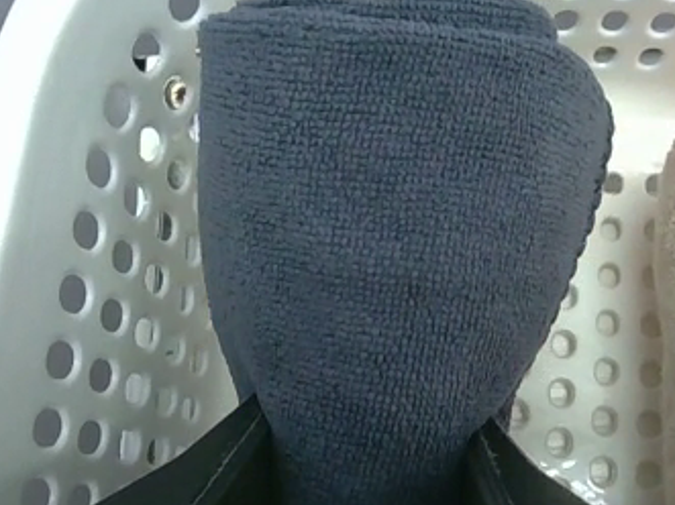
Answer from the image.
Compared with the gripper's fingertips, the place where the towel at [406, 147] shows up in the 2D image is higher.
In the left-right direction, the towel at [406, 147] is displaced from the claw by 6 millimetres to the right.
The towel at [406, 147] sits 103 millimetres from the camera.
